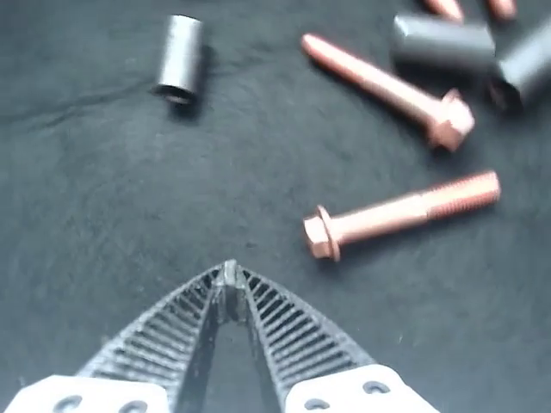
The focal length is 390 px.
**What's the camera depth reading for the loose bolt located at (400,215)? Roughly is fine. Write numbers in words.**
one hundred thirty-nine millimetres

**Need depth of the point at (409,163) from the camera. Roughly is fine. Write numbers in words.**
one hundred forty-four millimetres

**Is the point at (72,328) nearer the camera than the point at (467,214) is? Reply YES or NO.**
NO

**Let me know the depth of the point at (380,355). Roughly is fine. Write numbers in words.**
one hundred forty millimetres

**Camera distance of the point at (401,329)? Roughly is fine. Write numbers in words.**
one hundred forty millimetres

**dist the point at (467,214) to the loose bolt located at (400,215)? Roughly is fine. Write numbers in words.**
twenty-four millimetres

